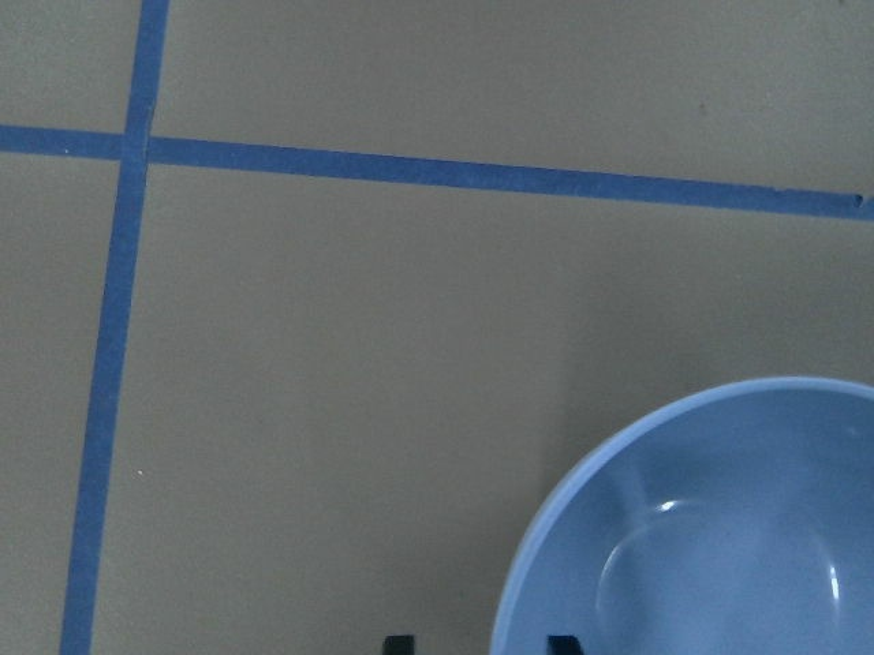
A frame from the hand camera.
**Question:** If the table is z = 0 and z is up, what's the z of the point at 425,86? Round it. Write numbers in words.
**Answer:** Zero centimetres.

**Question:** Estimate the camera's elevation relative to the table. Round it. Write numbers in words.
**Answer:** Twenty-three centimetres.

